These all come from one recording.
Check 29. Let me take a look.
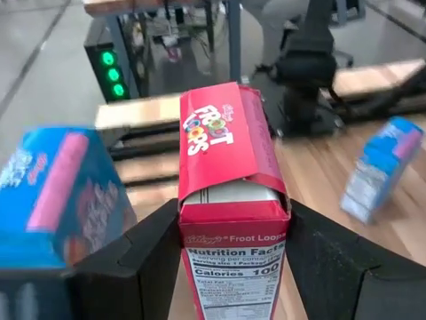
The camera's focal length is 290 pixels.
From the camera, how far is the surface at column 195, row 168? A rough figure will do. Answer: about 10 cm
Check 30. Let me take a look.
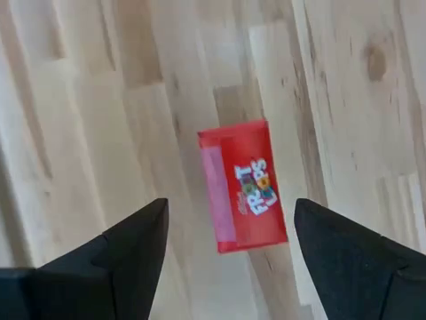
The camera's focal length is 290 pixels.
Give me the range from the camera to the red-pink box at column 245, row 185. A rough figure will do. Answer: about 16 cm
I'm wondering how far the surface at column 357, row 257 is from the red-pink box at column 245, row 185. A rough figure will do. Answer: about 9 cm
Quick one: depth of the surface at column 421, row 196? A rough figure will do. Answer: about 28 cm
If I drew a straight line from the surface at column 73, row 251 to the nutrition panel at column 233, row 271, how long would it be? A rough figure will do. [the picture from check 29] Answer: about 7 cm
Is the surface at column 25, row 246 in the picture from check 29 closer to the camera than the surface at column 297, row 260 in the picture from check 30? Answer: yep
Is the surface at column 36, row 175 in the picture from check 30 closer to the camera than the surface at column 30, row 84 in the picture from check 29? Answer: yep
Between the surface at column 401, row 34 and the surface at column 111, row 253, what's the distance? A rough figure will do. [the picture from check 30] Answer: about 31 cm
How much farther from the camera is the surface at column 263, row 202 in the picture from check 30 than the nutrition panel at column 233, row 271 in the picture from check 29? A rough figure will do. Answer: 5 cm
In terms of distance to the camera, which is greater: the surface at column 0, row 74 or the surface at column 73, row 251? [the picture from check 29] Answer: the surface at column 0, row 74
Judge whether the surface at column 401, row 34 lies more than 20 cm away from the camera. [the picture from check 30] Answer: yep
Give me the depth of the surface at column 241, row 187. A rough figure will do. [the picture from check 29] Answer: about 9 cm
